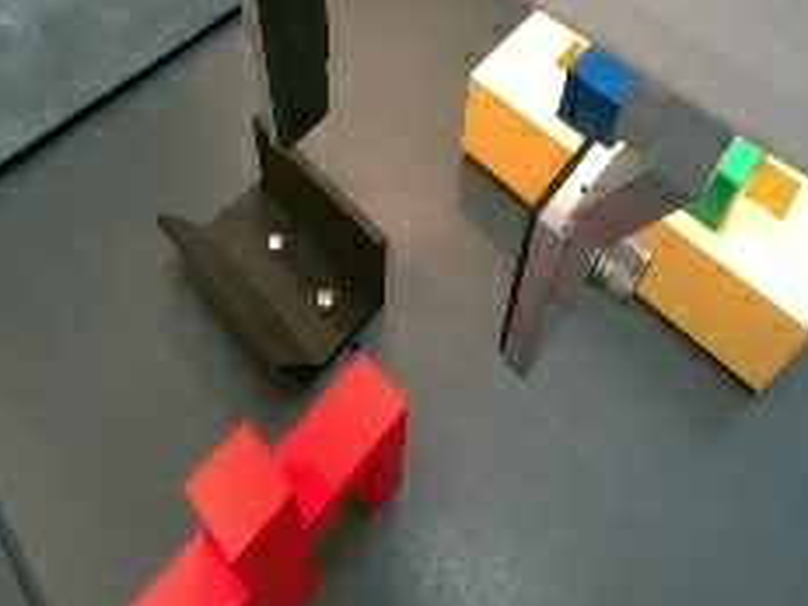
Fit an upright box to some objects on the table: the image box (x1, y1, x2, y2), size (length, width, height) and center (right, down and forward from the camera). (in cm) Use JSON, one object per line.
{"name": "black metal bracket", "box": [157, 116, 388, 375], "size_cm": [12.2, 8.8, 4.4], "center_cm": [-8.4, -1.7, 34.5]}

